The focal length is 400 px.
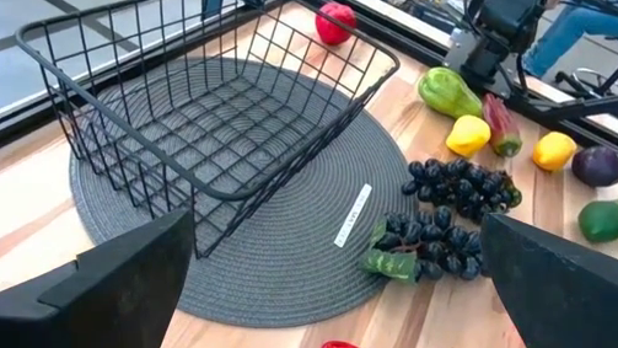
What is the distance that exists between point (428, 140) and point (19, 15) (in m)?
2.066

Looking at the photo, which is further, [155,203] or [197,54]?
[197,54]

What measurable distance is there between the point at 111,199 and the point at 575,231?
1.763 ft

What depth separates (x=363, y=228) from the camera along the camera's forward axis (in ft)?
1.346

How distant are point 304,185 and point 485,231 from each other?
1.060 feet

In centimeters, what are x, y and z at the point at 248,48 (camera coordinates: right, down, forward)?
(-8.8, -18.4, 57.9)

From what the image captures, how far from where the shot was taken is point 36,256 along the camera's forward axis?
1.000ft

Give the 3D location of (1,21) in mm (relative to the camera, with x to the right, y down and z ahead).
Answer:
(-1367, -678, 1733)

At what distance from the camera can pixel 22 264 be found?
0.298 meters

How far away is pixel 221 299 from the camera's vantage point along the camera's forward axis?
32.2cm

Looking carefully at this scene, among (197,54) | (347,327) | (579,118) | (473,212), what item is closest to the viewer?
(347,327)

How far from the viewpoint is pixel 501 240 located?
99 mm

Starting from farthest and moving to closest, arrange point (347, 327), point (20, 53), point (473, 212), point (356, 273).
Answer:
point (20, 53) > point (473, 212) > point (356, 273) > point (347, 327)

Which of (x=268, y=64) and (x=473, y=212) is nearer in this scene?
(x=473, y=212)

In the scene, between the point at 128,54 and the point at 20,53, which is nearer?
the point at 128,54

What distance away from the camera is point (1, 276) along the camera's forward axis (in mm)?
289

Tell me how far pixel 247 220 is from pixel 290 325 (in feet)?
0.343

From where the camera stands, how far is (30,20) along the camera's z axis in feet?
5.891

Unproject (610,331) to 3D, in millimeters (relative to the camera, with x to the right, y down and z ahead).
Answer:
(53, 27, 69)

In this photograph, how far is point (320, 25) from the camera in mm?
637

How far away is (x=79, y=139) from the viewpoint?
0.385 m

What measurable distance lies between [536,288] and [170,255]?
0.081m

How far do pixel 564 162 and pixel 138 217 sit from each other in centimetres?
56.1
